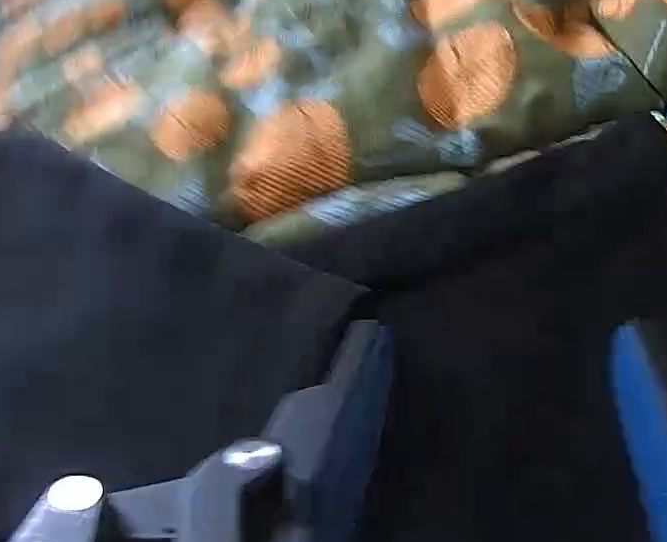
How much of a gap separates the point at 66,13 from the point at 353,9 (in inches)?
10.13

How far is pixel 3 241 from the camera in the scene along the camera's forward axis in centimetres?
26.2

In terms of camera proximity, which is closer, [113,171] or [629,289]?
[629,289]

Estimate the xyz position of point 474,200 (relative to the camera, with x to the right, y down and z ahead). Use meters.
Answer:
(0.043, -0.021, 0.184)

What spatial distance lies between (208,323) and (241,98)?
0.375 feet

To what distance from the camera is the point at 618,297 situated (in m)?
0.156

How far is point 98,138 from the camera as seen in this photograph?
0.300 meters

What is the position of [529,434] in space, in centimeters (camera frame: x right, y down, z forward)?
(4.8, 4.3, 15.0)

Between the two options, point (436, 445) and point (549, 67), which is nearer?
point (436, 445)

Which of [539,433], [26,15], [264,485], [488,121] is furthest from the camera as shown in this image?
[26,15]

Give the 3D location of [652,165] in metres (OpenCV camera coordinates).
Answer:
(0.092, -0.030, 0.163)

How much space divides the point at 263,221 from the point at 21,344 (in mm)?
110

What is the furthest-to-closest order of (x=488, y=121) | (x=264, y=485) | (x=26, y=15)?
(x=26, y=15), (x=488, y=121), (x=264, y=485)

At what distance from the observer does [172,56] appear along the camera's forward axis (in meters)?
0.327

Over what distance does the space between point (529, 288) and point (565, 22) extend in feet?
0.428

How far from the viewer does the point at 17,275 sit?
24.5cm

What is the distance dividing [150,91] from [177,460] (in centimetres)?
20.2

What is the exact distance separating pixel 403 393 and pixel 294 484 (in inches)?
3.59

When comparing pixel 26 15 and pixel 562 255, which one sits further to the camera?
pixel 26 15

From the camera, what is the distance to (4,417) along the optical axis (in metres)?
0.205

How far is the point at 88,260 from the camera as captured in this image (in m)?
0.234

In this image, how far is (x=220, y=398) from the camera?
0.184 meters

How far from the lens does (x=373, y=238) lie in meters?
0.195
